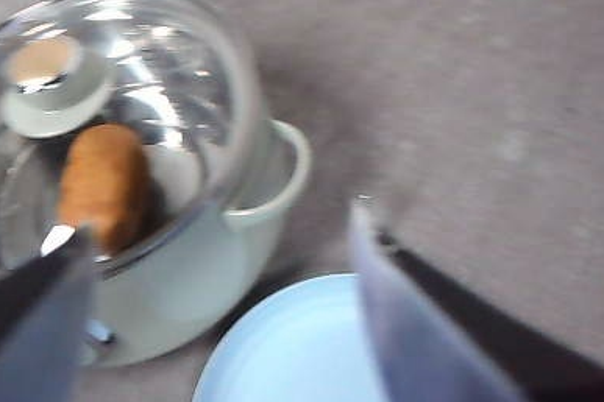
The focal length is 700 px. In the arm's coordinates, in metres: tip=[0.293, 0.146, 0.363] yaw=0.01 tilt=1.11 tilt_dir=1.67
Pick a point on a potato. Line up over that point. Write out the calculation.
Potato: pixel (103, 183)
Spot straight below the gripper: below the picture
Error right in the picture ≈ -0.124 m
Error up in the picture ≈ 0.201 m
Picture right, in the arm's axes = (cos(yaw), sin(yaw)) = (cos(0.01), sin(0.01)) = (1.000, 0.010)
Picture up, in the arm's axes = (-sin(yaw), cos(yaw)) = (-0.010, 1.000)
Move = error right × picture right + error up × picture up = -0.124 × (1.000, 0.010) + 0.201 × (-0.010, 1.000) = (-0.126, 0.200) m
Target = tip + move = (0.293, 0.146) + (-0.126, 0.200) = (0.167, 0.346) m
Length of the move = √((-0.126)² + 0.200²) = 0.236 m
Lined up before moving (within 0.02 m)? 0.236 ≥ 0.02, so no
